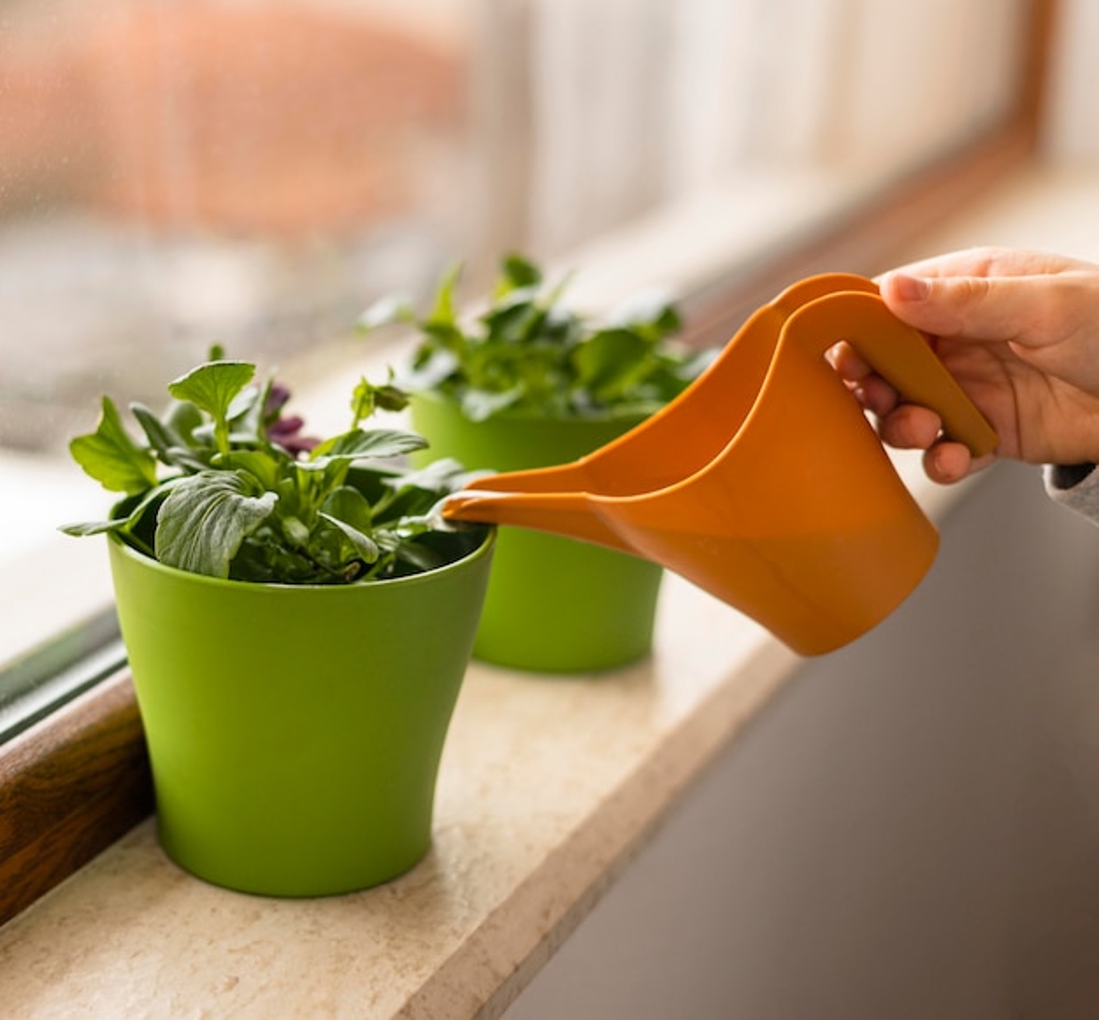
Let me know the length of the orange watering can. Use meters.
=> ~0.194m
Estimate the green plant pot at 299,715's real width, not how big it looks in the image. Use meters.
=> ~0.117m
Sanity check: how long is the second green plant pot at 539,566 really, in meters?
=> ~0.133m
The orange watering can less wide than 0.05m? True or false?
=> False
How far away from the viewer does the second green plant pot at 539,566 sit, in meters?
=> ~0.952m
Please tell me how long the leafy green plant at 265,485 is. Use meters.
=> ~0.127m
